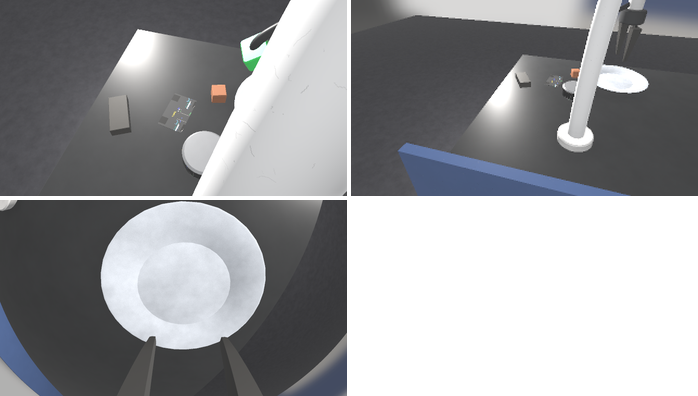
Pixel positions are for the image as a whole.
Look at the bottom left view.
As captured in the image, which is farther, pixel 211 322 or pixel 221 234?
pixel 211 322

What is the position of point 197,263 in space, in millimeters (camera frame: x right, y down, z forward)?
(31, -43, 183)

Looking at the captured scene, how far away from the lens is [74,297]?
22.0cm

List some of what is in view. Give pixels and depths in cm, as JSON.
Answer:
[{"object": "plate", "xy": [183, 275], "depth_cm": 19.2}]

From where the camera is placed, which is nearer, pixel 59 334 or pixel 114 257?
pixel 114 257

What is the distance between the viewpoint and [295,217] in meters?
0.139

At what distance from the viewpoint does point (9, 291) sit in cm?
21.5

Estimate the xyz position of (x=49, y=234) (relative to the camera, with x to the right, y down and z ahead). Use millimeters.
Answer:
(-188, -97, 158)

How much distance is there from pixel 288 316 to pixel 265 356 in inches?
31.36

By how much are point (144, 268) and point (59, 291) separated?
0.170m

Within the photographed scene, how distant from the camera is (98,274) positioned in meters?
0.197

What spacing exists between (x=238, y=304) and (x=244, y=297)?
0.015 m

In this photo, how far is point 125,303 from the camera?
209 mm

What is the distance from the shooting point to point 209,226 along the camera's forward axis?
0.150 metres

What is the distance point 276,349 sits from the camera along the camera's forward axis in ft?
5.730

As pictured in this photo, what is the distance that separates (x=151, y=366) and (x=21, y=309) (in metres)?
0.409

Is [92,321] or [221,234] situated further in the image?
[92,321]

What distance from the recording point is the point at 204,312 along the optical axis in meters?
0.225
